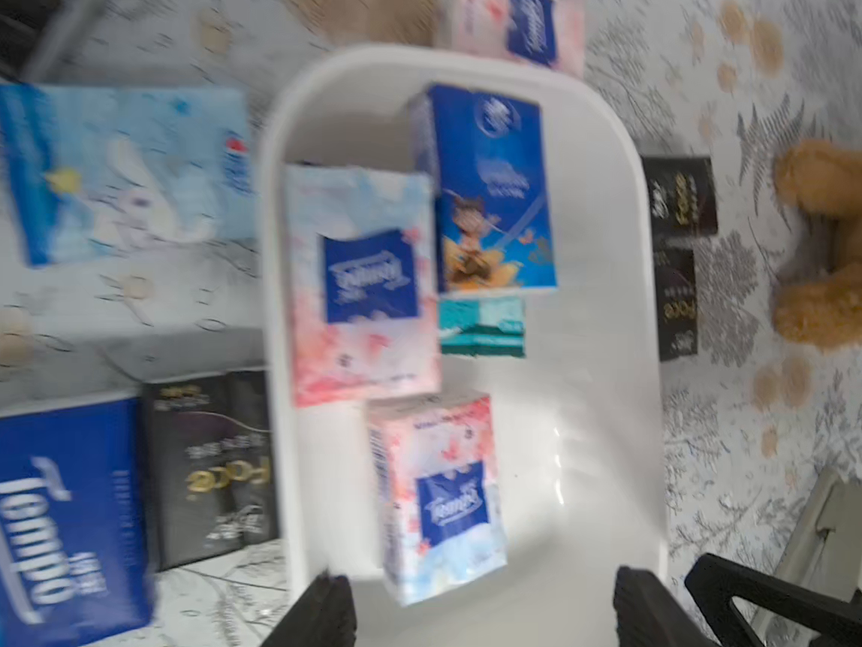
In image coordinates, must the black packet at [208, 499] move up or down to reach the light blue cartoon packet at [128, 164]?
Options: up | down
up
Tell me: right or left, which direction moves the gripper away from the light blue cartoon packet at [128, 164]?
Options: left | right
right
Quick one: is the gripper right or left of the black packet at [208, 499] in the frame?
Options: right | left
right
